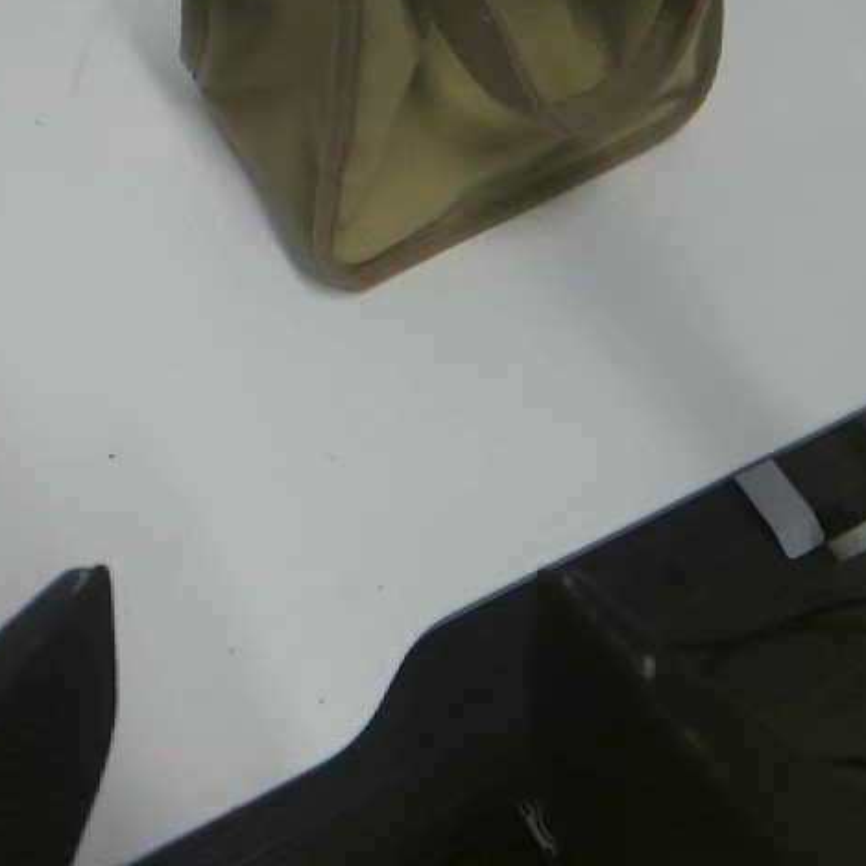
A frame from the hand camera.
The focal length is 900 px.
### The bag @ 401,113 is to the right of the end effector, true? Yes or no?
yes

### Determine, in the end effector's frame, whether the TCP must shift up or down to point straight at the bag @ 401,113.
up

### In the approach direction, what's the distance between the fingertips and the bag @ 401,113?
22.3 cm

